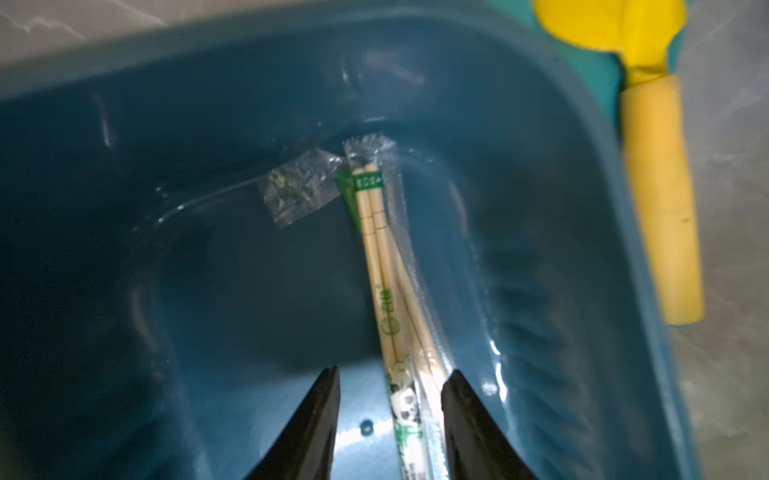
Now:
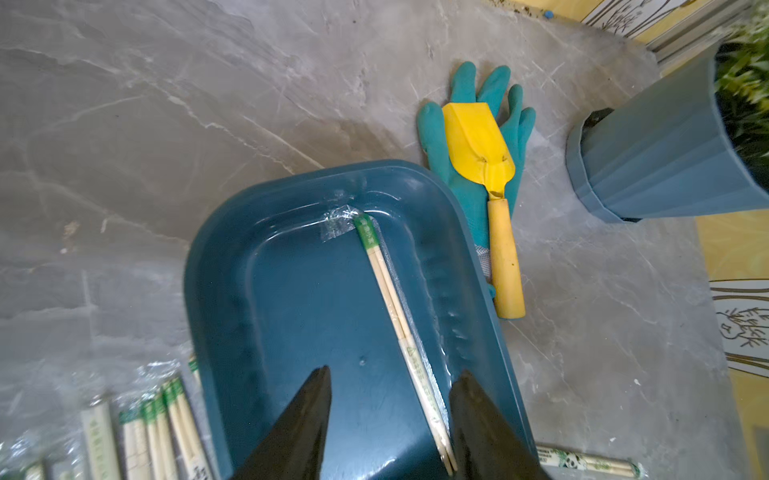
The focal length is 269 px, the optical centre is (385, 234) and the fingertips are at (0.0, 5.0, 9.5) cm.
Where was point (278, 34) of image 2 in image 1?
out of view
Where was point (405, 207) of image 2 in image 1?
[444, 137]
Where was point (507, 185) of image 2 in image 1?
[673, 46]
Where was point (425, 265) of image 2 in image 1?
[487, 263]
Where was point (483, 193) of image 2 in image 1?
[613, 72]
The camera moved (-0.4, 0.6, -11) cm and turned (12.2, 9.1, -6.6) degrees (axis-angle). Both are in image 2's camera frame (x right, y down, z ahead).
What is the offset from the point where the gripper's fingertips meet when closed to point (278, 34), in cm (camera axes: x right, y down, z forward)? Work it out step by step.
In image 1: out of view, so can't triangulate
Estimated depth ≈ 23.0 cm
Right of the camera ≈ -9.2 cm
Down from the camera ≈ -16.0 cm
Offset = (right, down, depth) − fingertips = (-9.2, -16.0, 23.0) − (0.0, 5.0, 9.5) = (-9.2, -21.0, 13.5) cm
Between the fingers? no
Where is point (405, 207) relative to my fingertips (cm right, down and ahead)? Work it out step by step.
In image 1: (444, 137)
Lens distortion: small, but non-square pixels can throw off triangulation
Estimated depth ≈ 21.5 cm
Right of the camera ≈ 1.5 cm
Down from the camera ≈ -2.0 cm
Offset = (right, down, depth) − fingertips = (1.5, -2.0, 21.5) − (0.0, 5.0, 9.5) = (1.5, -7.0, 12.0) cm
Between the fingers? no
